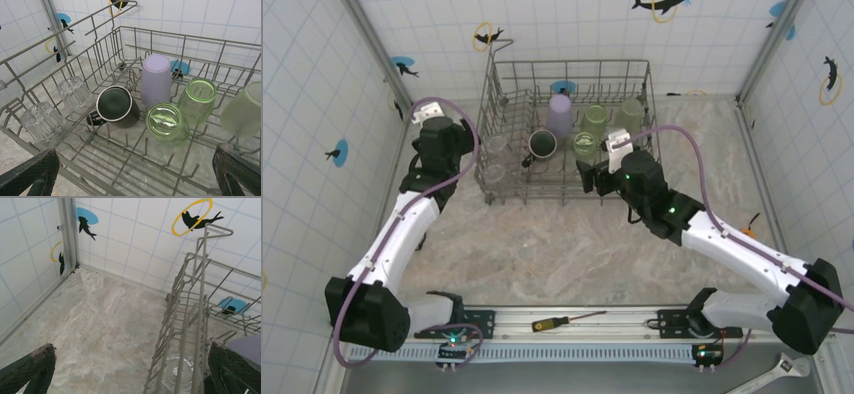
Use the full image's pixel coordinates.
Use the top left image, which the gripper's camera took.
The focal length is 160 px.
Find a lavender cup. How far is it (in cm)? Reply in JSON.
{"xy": [156, 80], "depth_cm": 34.9}
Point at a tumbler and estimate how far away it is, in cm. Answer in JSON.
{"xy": [164, 121], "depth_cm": 25.6}
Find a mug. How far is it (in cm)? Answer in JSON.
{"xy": [115, 106], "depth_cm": 33.6}
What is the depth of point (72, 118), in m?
0.432
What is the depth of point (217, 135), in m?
0.401
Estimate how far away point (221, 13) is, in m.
0.420
